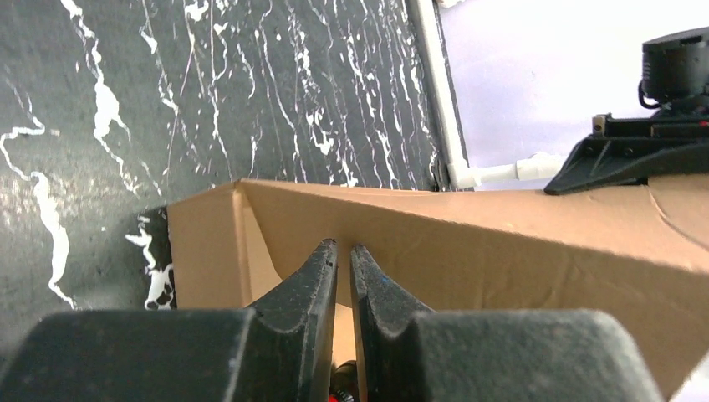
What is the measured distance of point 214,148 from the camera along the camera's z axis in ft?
0.785

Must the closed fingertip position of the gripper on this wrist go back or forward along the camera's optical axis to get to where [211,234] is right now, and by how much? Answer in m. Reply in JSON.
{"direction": "forward", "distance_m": 0.033}

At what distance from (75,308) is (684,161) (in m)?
0.414

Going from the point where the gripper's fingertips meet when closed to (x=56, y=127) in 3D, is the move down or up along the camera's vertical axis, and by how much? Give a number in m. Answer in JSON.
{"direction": "up", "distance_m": 0.053}

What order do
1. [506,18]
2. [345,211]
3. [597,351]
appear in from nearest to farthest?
1. [597,351]
2. [345,211]
3. [506,18]

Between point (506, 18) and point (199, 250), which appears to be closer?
point (199, 250)

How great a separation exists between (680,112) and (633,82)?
41.3 cm

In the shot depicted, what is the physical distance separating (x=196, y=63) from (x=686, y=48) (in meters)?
0.402

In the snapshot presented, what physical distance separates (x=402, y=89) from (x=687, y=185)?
13.73 inches

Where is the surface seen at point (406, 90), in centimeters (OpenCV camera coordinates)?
(8.9, -17.1, 54.6)

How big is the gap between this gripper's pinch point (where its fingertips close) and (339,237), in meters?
0.009

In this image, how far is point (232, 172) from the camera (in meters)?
0.249

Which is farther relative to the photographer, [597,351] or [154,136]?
[154,136]

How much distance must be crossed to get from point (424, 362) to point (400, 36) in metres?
0.593

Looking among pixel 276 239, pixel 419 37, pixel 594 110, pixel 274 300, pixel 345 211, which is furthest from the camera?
pixel 594 110

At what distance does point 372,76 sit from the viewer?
451 mm

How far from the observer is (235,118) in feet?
0.846

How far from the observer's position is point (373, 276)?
0.331 ft

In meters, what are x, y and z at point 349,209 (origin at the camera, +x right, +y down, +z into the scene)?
(0.001, 0.002, 0.154)

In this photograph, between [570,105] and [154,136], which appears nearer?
[154,136]

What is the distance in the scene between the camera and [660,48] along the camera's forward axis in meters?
0.326

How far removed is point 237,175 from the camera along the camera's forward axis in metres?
0.252

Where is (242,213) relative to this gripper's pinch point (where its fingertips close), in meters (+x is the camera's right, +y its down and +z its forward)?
(-0.049, -0.014, 0.025)

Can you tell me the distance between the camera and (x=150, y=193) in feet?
0.654

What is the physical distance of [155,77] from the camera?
21.1 centimetres

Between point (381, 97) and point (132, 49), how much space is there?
31.5cm

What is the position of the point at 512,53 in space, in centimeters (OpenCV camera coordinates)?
(34.2, -31.3, 74.2)
